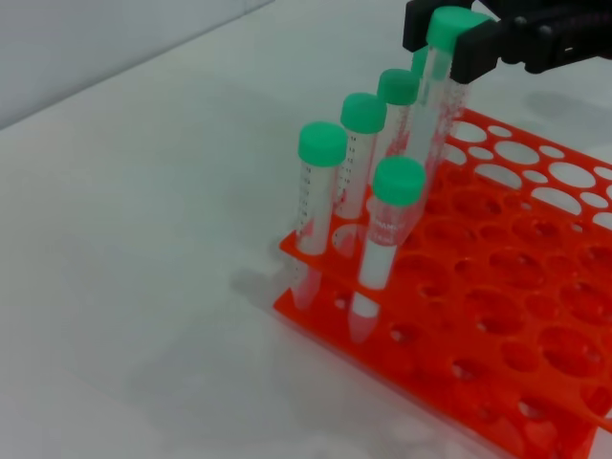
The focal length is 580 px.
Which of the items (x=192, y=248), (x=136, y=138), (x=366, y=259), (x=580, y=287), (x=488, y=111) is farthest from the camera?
(x=488, y=111)

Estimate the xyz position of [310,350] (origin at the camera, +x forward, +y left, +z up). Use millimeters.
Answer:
(308, -6, -63)

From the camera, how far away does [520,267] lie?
30.4cm

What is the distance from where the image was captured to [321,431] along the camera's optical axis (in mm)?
273

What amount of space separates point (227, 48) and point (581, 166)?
1.118 ft

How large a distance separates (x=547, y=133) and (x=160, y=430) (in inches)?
16.17

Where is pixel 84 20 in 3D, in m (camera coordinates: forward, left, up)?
(0.457, 0.167, 0.164)

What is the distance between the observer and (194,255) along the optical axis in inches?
13.82

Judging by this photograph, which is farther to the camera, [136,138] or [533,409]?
[136,138]

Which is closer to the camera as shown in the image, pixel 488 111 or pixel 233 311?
pixel 233 311

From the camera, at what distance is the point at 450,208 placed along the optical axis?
0.33 m

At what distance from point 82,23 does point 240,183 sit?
0.611ft

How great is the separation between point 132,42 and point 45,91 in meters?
0.09

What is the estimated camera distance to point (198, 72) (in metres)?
0.52

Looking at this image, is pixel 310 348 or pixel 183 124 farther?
pixel 183 124

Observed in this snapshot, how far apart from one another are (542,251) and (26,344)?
268 mm

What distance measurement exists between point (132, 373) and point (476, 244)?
0.614 ft

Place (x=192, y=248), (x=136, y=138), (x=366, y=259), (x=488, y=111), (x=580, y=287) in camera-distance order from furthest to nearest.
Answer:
(x=488, y=111), (x=136, y=138), (x=192, y=248), (x=580, y=287), (x=366, y=259)

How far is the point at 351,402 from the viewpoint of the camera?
28.7cm

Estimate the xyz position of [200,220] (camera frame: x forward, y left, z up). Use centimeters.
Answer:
(37.5, 6.4, 0.7)

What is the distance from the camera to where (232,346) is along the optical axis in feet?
1.00

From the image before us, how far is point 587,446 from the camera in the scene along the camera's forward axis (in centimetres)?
26.6

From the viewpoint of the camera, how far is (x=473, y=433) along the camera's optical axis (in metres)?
0.28
